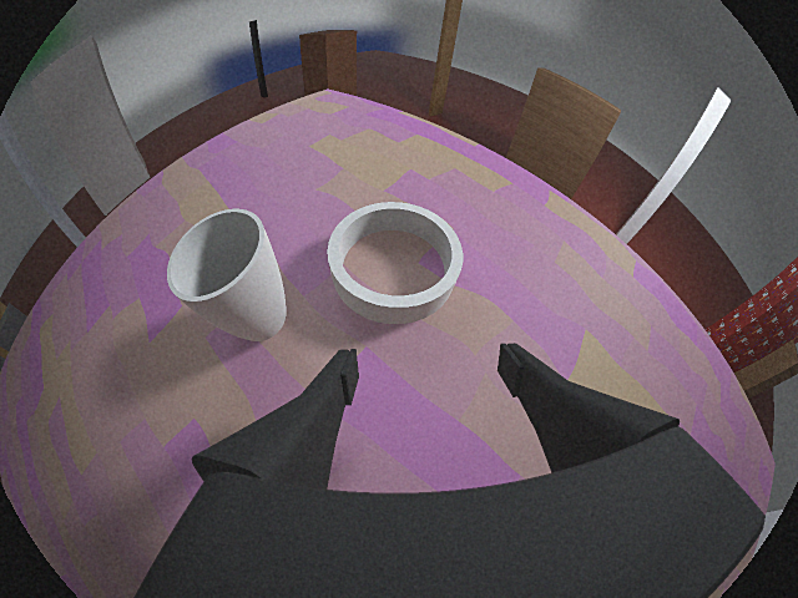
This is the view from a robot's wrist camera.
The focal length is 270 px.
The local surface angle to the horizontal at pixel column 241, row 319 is 85 deg.
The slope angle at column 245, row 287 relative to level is 90 deg.
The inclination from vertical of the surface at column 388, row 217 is 0 deg.
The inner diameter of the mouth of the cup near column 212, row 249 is 2.1 inches.
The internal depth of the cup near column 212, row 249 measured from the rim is 2.7 inches.
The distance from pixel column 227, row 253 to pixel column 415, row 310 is 4.8 inches.
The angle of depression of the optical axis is 60 deg.
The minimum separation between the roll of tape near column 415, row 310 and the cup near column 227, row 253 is 1.2 inches.
